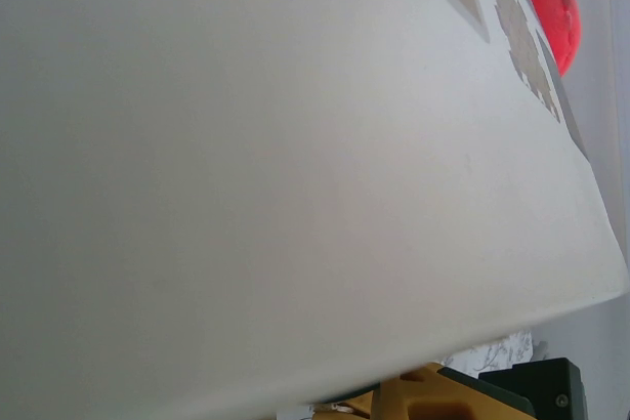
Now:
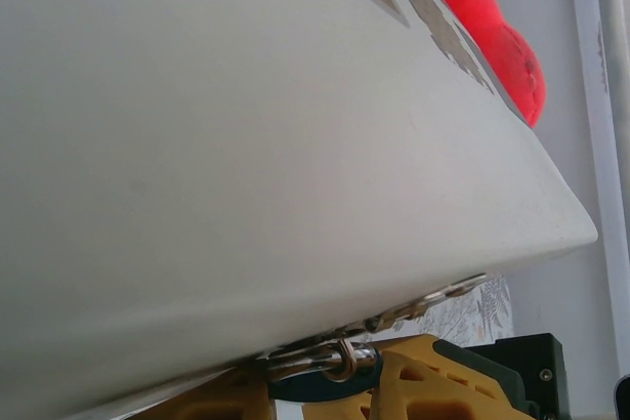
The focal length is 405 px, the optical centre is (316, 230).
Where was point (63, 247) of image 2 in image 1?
out of view
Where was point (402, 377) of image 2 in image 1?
on the gripper
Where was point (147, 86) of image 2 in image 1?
out of view
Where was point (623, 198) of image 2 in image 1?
out of view
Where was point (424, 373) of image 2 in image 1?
on the gripper
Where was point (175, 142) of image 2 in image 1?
out of view
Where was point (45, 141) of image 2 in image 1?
out of view
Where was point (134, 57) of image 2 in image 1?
out of view
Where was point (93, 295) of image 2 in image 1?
out of view
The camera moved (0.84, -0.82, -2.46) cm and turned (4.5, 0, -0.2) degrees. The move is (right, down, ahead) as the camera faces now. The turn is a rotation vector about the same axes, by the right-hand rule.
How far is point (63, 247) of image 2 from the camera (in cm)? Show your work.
In image 1: out of view, so can't triangulate
Depth ≈ 3.6 cm
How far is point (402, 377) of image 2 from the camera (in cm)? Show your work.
In image 1: it moves with the camera, so can't triangulate
Depth ≈ 8.1 cm
